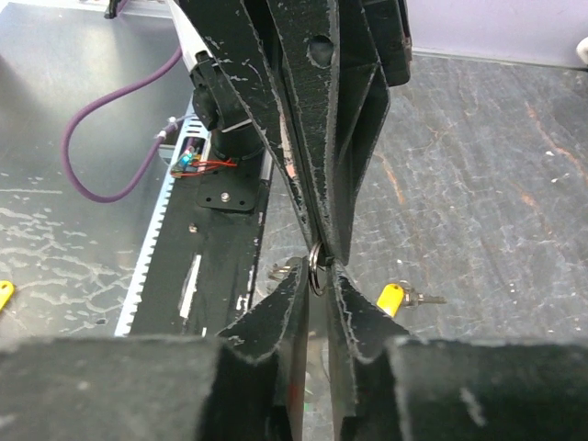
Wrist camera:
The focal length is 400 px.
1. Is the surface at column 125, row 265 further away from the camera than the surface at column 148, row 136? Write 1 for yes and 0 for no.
0
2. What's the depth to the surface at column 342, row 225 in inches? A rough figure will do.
About 6 inches
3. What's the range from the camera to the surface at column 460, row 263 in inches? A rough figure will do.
About 18 inches
